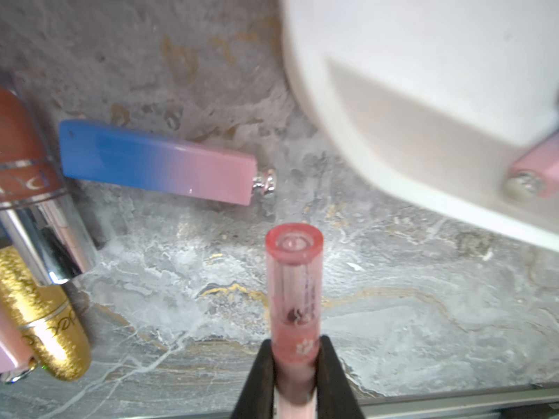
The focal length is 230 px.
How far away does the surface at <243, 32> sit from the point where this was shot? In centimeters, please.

10.1 centimeters

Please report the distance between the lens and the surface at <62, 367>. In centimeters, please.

12.0 centimeters

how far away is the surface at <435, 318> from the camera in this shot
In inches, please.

7.1 inches

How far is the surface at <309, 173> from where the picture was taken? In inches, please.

4.9 inches

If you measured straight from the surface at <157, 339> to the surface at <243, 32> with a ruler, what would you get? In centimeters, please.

15.8 centimeters

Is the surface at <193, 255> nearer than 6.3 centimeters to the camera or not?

no

